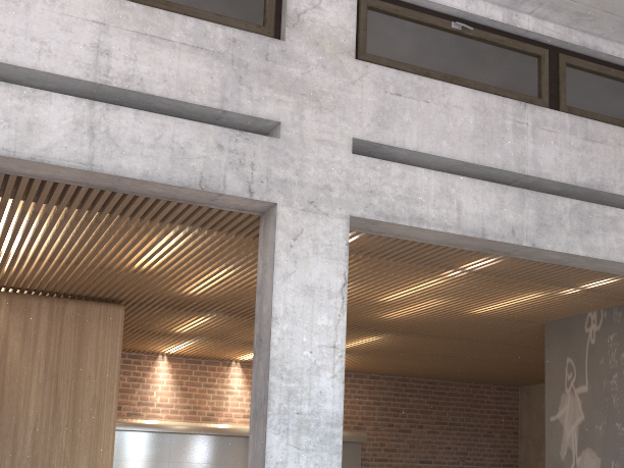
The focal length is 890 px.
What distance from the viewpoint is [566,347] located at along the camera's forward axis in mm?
9278

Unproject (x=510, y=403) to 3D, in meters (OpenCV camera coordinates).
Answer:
(3.54, 3.02, 15.62)

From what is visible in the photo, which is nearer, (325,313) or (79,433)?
(325,313)

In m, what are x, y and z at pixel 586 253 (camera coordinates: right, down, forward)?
(2.13, 0.15, 6.87)

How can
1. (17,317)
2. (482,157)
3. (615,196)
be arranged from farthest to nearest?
(17,317), (615,196), (482,157)

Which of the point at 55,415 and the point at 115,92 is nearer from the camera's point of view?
the point at 115,92

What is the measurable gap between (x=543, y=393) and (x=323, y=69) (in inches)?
407

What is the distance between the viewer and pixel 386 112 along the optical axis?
643 centimetres

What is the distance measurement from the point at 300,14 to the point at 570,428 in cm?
519

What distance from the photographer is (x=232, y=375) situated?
13726 mm

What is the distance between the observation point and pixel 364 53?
656cm

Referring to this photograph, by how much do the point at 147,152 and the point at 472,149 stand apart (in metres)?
2.42

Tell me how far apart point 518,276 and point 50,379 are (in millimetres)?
4647

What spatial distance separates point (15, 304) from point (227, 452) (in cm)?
506

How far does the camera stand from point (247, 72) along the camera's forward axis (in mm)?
6064

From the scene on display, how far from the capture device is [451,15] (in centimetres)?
698

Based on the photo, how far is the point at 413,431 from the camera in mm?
14729

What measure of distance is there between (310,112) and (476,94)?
4.59ft

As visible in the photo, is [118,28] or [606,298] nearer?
[118,28]

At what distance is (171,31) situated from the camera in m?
5.92

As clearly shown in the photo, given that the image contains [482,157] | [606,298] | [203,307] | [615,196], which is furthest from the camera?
[203,307]

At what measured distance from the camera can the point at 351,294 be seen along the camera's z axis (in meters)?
8.67

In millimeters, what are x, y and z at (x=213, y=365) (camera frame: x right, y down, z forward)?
(-1506, 2016, 13645)
